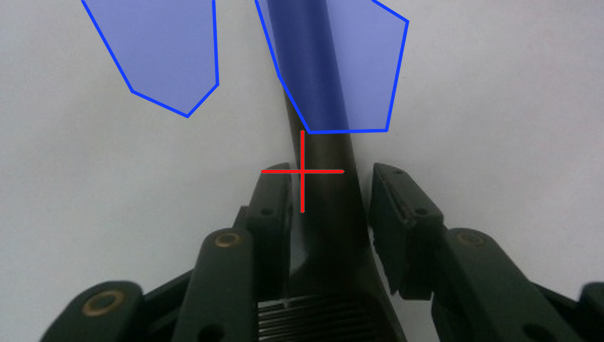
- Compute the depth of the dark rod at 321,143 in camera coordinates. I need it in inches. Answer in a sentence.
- The dark rod at 321,143 appears at a camera distance of 3.2 inches.
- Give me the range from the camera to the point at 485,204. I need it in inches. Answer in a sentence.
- The point at 485,204 is at a depth of 4.3 inches.
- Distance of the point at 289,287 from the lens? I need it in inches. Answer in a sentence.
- The estimated depth of the point at 289,287 from the camera is 3.3 inches.
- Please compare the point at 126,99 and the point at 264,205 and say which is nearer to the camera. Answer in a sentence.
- From the camera's viewpoint, the closer of the point at 126,99 and the point at 264,205 is the point at 264,205.
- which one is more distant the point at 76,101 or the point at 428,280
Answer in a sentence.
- As for the point at 76,101 and the point at 428,280, the farther away is the point at 76,101.
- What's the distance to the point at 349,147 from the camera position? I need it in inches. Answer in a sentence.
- In camera coordinates, the point at 349,147 has a depth of 3.3 inches.
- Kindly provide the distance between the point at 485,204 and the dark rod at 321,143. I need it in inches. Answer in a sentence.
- A straight line from the point at 485,204 to the dark rod at 321,143 would be 2.7 inches long.
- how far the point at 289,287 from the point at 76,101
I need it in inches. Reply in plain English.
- Straight-line distance, the point at 289,287 to the point at 76,101: 3.9 inches.
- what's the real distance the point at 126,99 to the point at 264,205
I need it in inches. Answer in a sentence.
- Measured point to point, the point at 126,99 and the point at 264,205 are 2.9 inches apart.
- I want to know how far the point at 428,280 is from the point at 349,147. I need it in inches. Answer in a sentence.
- The segment joining the point at 428,280 and the point at 349,147 has a length of 1.5 inches.
